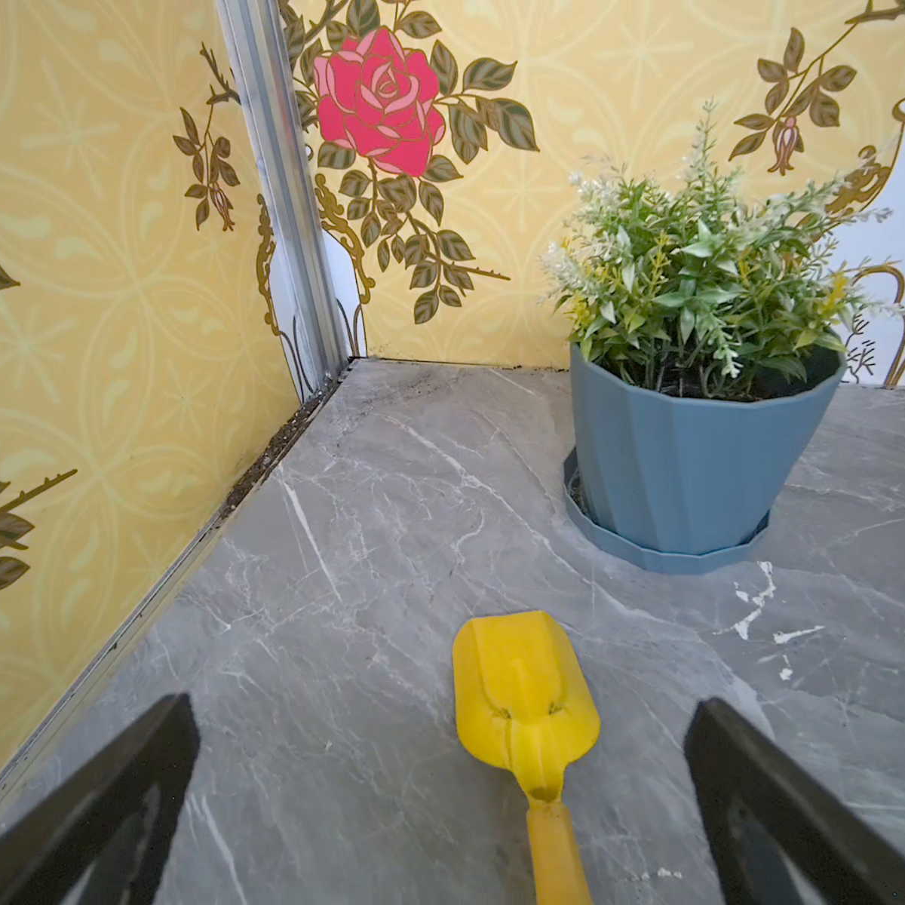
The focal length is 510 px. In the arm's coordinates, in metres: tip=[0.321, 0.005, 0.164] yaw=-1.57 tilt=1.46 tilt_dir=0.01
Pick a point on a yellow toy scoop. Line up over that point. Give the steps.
Yellow toy scoop: pixel (526, 705)
Where the gripper would land: below the picture
Gap right in the picture ≈ 0.031 m
Gap up in the picture ≈ 0.078 m
Picture right, in the arm's axes = (cos(yaw), sin(yaw)) = (cos(-1.57), sin(-1.57)) = (0.001, -1.000)
Picture up, in the arm's axes = (-sin(yaw), cos(yaw)) = (1.000, 0.001)
Move = gap right × picture right + gap up × picture up = 0.031 × (0.001, -1.000) + 0.078 × (1.000, 0.001) = (0.078, -0.031) m
Goal = tip + move = (0.321, 0.005) + (0.078, -0.031) = (0.399, -0.026) m
Distance to move = √(0.078² + (-0.031)²) = 0.084 m
Already lined up (within 0.02 m)? 0.084 ≥ 0.02, so no
